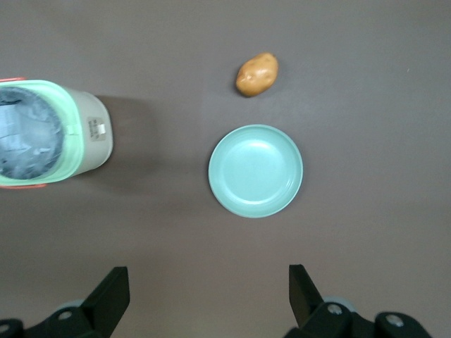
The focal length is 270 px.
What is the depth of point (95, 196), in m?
0.61
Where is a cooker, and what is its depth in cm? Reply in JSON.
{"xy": [42, 134], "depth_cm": 40.5}
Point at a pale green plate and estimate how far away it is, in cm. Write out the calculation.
Position in the image: (255, 171)
Endpoints: (208, 171), (303, 171)
Apparent span = 303 − 208 = 95 px
Real span ≈ 20.2 cm
Depth = focal length × real span ÷ apparent span = 270 × 20.2 ÷ 95 = 57.4 cm
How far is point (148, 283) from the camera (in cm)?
63.9
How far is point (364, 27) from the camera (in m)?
0.55
